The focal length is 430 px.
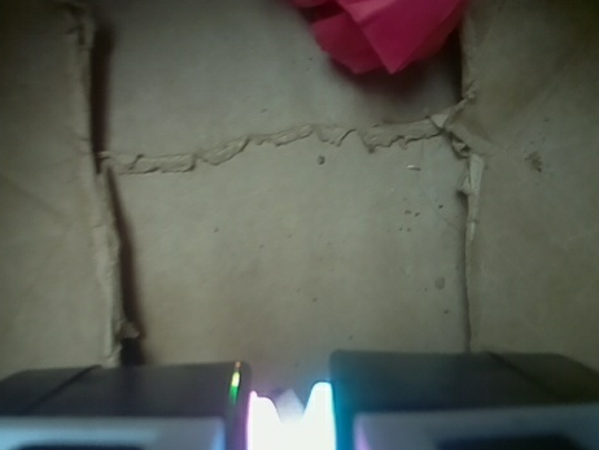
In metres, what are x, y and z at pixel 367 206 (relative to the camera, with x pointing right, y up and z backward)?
(0.020, 0.005, -0.130)

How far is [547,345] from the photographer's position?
12.9cm

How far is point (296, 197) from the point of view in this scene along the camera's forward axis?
0.424 ft

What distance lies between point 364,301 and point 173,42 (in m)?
0.097

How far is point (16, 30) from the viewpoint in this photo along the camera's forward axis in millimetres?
116

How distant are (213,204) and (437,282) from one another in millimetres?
72

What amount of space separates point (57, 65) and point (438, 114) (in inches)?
4.33

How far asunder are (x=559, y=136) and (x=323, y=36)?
0.076 metres

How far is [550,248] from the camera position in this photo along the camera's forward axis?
0.128 m

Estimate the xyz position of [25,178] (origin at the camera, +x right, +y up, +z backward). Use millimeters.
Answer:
(-83, 14, -123)

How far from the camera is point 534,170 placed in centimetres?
12.8

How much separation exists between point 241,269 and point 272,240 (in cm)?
1.3

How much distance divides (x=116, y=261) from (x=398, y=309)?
0.283 ft

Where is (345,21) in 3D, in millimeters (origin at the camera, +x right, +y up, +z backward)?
(11, 47, -100)

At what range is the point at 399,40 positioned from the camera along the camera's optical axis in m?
0.092

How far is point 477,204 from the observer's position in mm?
128

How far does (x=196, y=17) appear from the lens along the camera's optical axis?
12.5 cm

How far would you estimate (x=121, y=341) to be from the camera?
125mm
